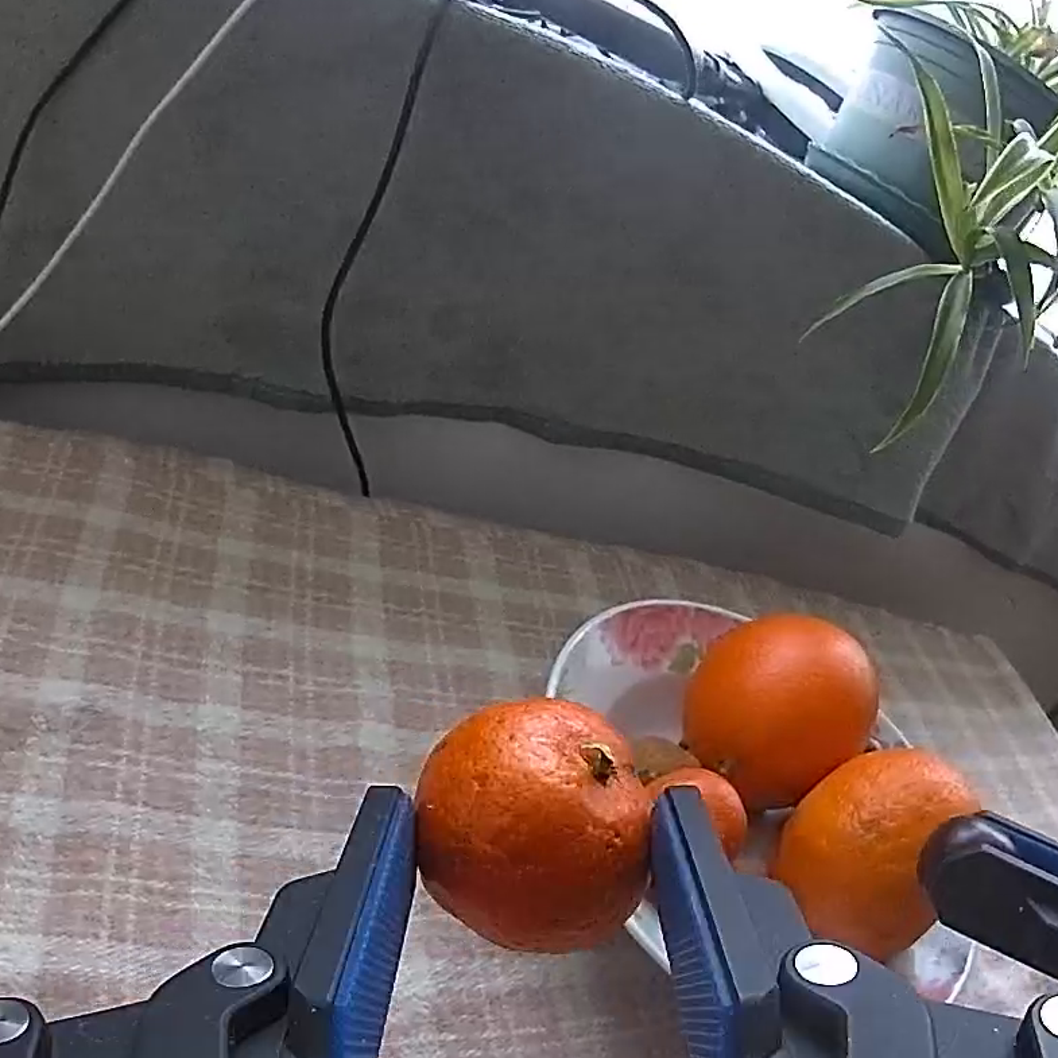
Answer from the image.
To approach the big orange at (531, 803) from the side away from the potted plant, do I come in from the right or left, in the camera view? left
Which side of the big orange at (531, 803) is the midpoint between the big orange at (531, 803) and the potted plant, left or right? right
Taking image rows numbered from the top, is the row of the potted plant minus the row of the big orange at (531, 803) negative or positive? negative
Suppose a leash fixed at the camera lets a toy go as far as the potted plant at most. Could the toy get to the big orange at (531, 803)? yes
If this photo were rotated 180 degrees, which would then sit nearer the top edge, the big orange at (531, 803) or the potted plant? the big orange
